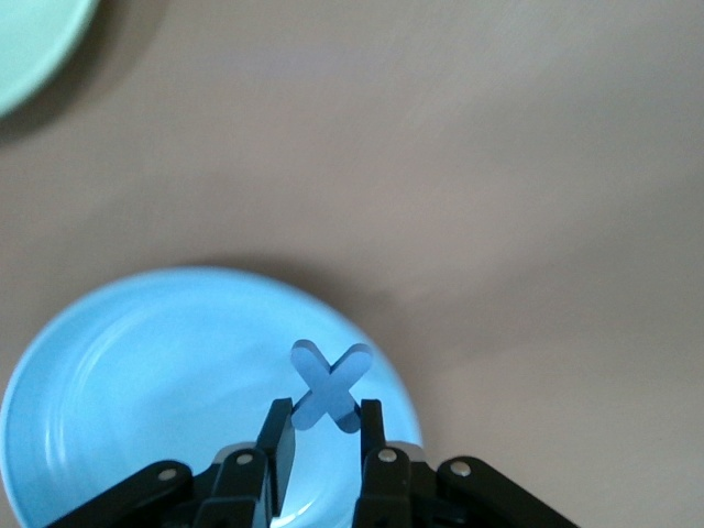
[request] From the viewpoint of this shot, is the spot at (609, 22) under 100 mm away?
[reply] No.
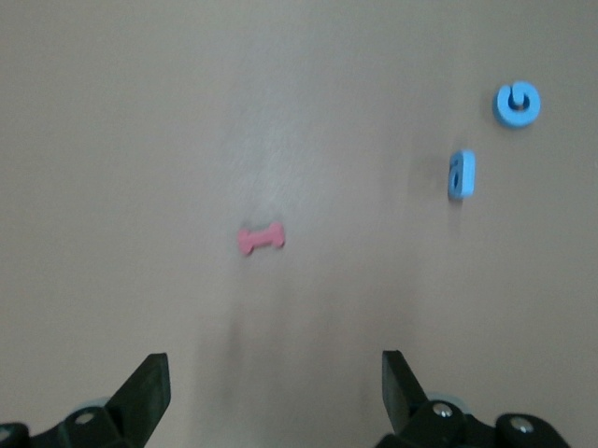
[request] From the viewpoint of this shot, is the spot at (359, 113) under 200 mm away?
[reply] No.
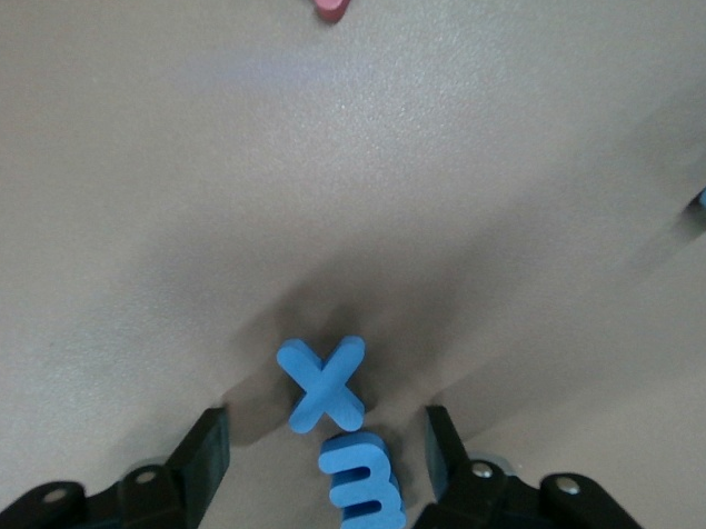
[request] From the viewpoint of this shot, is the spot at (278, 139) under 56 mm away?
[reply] No.
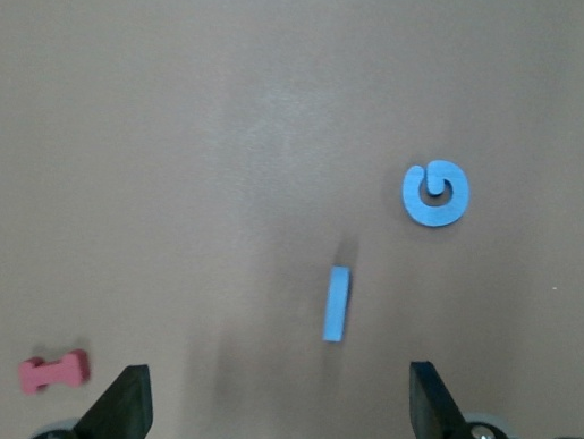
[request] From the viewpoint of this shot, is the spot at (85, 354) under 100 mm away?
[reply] No.
